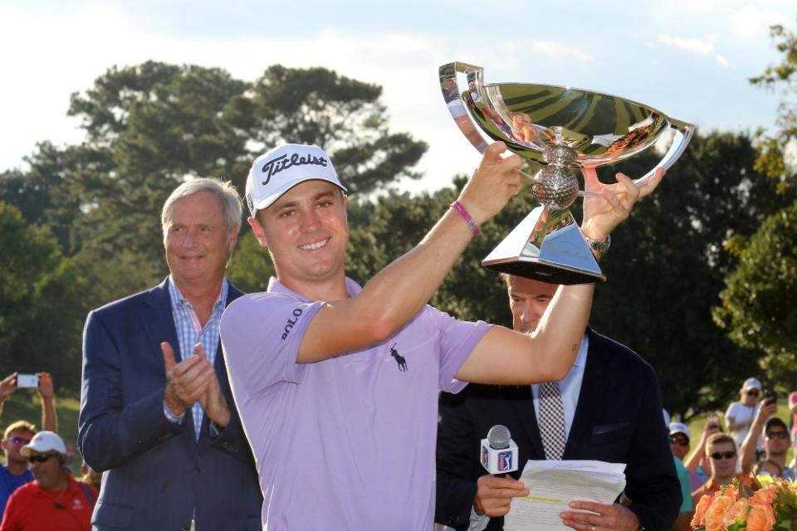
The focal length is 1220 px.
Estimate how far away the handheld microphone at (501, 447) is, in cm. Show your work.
Opposite edges: (499, 424), (499, 475)
Actual size across the view ≈ 16.7 cm
Apparent size = 475 - 424 = 51 px
Depth = focal length * actual size / apparent size = 1220 * 16.7 / 51 = 399.5 cm
